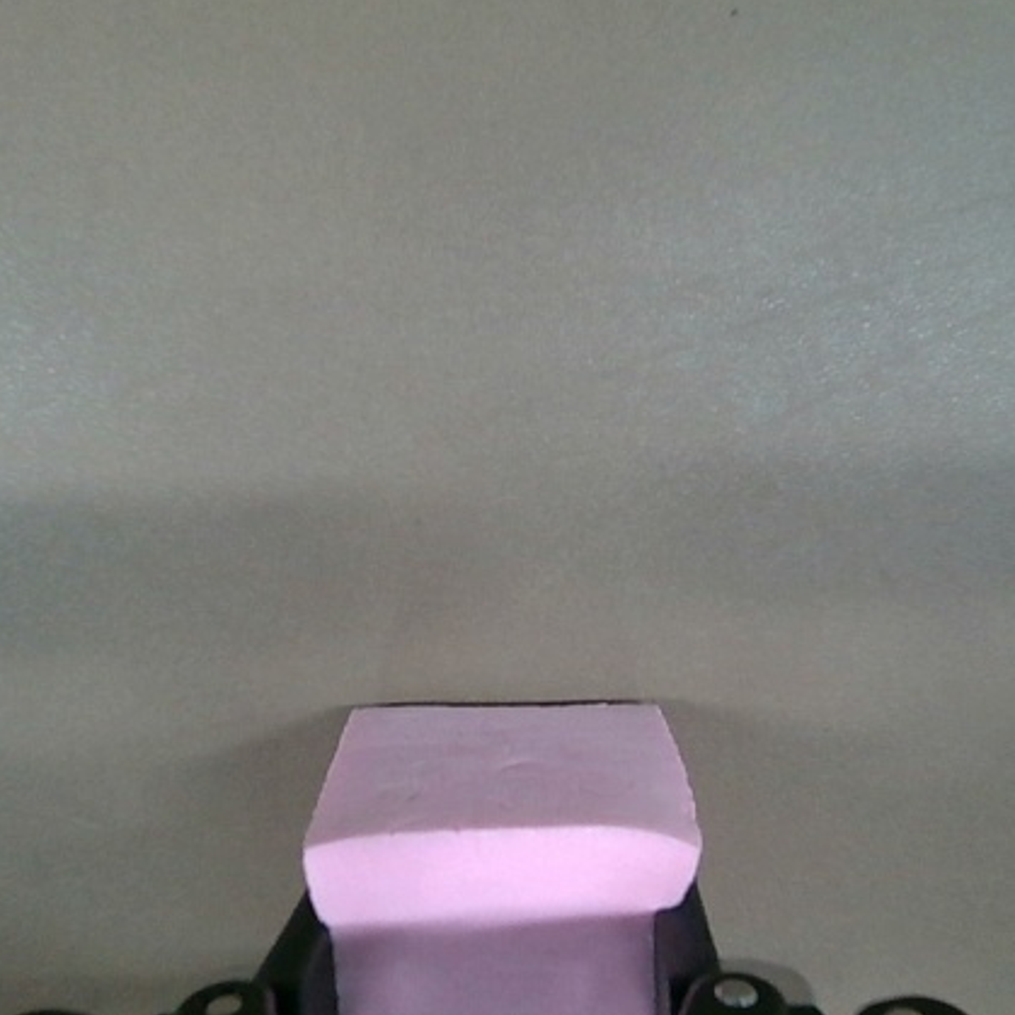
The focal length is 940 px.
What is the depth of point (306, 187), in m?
0.18
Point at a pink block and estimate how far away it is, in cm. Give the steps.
Position in the image: (497, 851)
Opposite edges: (330, 926), (650, 926)
Size in pixels = 650 − 330 = 320 px
True size ≈ 4.5 cm
Distance from the camera = focal length × true size ÷ size in pixels = 940 × 4.5 ÷ 320 = 13.2 cm
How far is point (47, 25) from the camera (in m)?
0.17
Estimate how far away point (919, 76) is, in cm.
18.6
